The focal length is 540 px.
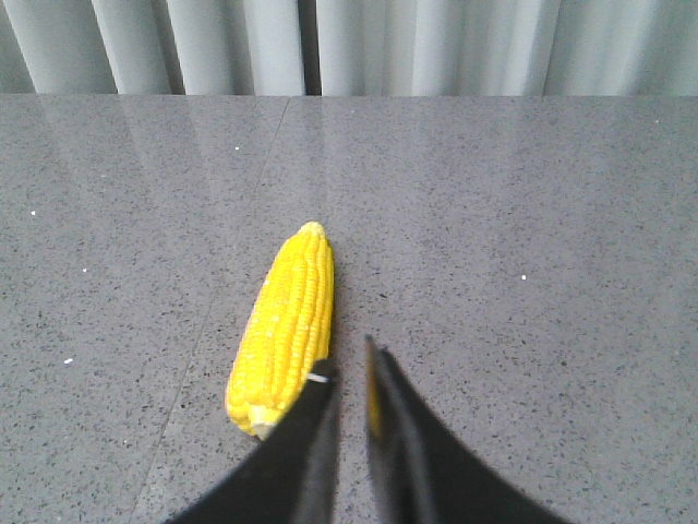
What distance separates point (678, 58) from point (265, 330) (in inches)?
24.47

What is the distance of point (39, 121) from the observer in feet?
2.062

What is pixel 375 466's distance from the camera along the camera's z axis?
0.366ft

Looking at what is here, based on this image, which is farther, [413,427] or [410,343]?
[410,343]

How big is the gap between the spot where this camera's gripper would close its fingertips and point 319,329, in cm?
20.0

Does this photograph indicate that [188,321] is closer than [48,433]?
No

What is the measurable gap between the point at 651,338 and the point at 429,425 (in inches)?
12.89

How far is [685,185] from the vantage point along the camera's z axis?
19.51 inches

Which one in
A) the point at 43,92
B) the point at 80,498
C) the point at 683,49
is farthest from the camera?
the point at 43,92

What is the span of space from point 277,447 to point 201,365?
280mm

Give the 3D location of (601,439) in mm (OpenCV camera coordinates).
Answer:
(140, 104, 297)

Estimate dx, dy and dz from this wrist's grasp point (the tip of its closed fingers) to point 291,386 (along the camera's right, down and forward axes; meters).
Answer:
(-0.031, 0.039, 0.159)

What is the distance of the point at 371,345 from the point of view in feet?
1.135

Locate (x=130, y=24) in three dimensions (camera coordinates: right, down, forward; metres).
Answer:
(-0.256, -0.268, 0.646)

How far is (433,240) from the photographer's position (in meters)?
0.438

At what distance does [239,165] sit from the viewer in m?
0.542

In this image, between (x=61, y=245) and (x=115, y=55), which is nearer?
(x=61, y=245)

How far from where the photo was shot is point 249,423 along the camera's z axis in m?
0.281

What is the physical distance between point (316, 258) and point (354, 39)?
383 mm

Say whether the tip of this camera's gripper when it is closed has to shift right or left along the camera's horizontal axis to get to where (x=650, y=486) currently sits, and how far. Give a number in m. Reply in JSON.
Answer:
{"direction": "right", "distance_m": 0.152}

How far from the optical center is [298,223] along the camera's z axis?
46.3 centimetres

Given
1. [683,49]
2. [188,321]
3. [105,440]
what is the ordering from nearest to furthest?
[105,440] → [188,321] → [683,49]

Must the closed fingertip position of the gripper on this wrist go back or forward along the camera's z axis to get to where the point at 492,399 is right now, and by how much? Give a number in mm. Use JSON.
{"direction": "forward", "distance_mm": 202}

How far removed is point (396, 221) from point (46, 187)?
334 millimetres

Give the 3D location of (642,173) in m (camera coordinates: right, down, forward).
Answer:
(0.281, -0.072, 0.513)

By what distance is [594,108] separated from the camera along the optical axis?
2.053 ft
